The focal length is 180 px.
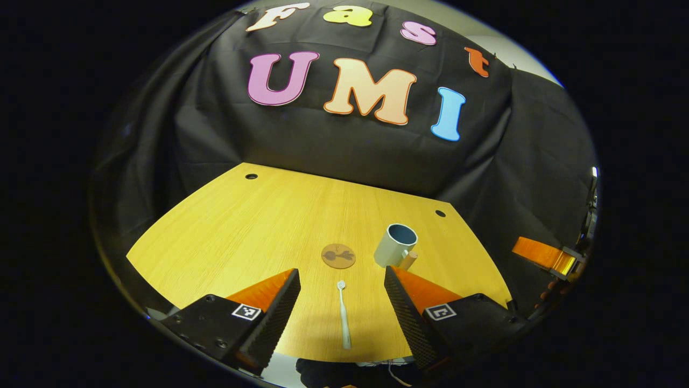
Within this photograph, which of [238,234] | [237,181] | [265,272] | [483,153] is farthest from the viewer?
[483,153]

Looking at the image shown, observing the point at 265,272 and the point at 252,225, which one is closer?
the point at 265,272

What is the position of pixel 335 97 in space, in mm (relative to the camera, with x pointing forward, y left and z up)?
(574, 44, 450)

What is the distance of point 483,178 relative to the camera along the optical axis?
0.733 meters

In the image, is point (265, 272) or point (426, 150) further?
point (426, 150)

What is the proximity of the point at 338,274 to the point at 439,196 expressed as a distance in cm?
74.5

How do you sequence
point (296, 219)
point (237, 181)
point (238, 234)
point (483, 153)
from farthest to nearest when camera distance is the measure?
point (483, 153) → point (237, 181) → point (296, 219) → point (238, 234)

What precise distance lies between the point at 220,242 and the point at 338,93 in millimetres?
688

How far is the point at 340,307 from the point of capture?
25.7 centimetres

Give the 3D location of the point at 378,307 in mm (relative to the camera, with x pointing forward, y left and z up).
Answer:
(266, -63, -243)

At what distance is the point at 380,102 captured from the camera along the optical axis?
592mm

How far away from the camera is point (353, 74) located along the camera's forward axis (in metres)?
0.518

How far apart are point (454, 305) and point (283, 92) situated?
0.791 meters

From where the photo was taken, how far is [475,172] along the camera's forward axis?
0.729 m

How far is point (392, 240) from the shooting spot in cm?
33.0

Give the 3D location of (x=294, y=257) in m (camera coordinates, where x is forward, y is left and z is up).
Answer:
(0.332, 0.109, -0.143)

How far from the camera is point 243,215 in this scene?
40.2 cm

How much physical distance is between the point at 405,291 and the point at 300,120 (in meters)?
0.718

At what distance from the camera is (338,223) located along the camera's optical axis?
47.6 cm

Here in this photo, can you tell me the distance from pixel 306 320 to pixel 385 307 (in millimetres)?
155

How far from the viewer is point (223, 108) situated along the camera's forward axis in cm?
54.6

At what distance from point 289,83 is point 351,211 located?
0.621 metres

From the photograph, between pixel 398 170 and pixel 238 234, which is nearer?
pixel 238 234
